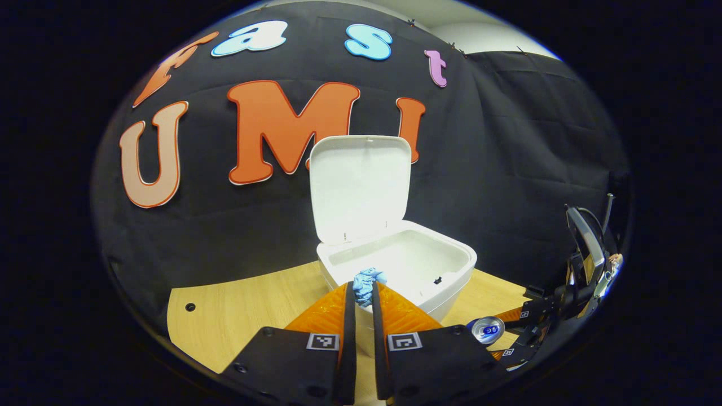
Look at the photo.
### From the camera, how far is pixel (371,239), in centimeters? Round it. Reply in plain English.
The camera is separated from pixel (371,239) by 34 centimetres.

### Could you estimate how far pixel (443,78) is from the camera, in centimeters? Round it. Reply in plain English.
Looking through the camera, pixel (443,78) is about 57 centimetres away.

### From the viewpoint of this shot, is pixel (315,234) under 100 centimetres away?
Yes.

